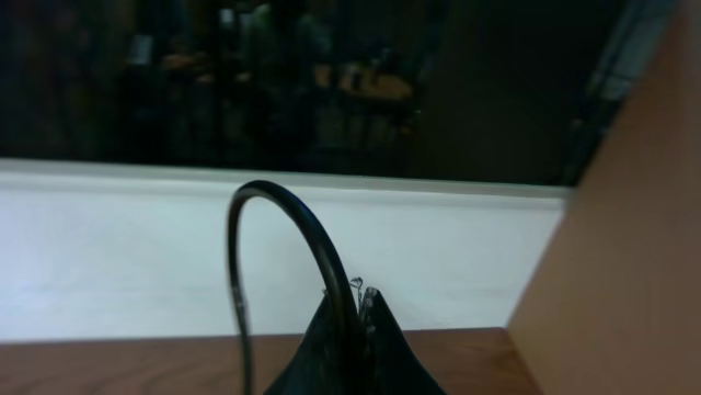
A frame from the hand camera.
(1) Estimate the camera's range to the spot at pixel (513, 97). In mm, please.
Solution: I'd estimate 780 mm.
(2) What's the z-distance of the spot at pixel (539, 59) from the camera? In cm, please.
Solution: About 74.9 cm from the camera.
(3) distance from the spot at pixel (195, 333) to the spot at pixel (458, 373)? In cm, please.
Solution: That's roughly 57.3 cm.
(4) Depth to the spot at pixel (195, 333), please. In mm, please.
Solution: The spot at pixel (195, 333) sits about 755 mm away.
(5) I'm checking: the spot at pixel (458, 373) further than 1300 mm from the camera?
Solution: Nope
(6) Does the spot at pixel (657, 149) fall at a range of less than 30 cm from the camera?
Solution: Nope
